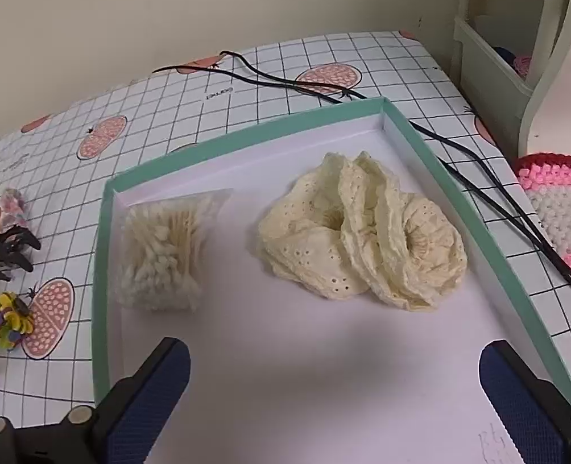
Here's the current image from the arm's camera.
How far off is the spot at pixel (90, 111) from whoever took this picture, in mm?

401 millimetres

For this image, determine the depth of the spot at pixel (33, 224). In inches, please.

11.5 inches

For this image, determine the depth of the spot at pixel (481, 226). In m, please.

0.173 metres

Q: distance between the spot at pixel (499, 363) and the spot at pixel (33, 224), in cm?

38.9 centimetres

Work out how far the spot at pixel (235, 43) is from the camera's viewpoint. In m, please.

0.442 metres

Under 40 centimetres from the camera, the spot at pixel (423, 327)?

yes

